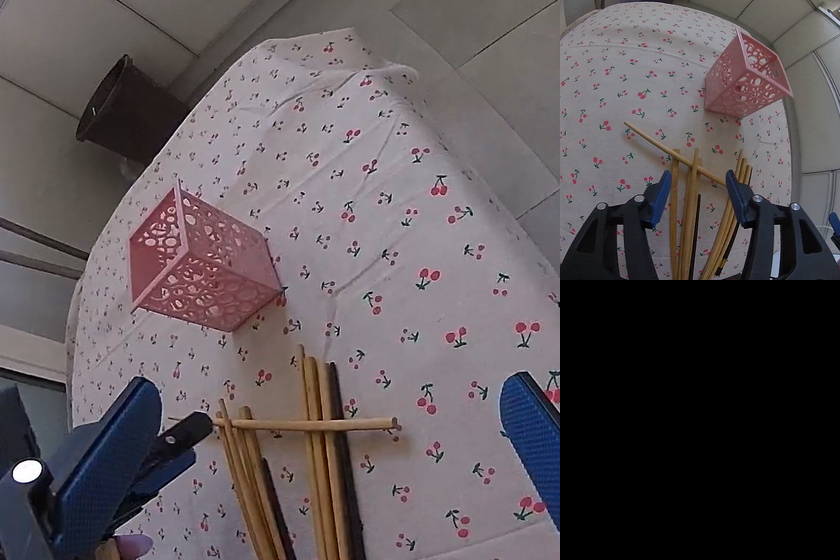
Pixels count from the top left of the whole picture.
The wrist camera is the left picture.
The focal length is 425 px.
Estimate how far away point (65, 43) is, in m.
0.913
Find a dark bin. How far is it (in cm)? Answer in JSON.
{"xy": [126, 113], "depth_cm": 91.7}
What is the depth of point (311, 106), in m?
0.400
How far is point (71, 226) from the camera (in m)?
0.919
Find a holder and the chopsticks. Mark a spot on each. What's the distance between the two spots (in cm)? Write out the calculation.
Holder: pixel (195, 264), depth ≈ 28.1 cm
Chopsticks: pixel (325, 504), depth ≈ 24.8 cm
Offset across the image ≈ 18.2 cm
Depth offset = 28.1 − 24.8 = 3.3 cm
Total distance = √(offset across the image² + depth offset²) = √(18.2² + 3.3²) = 18.5 cm
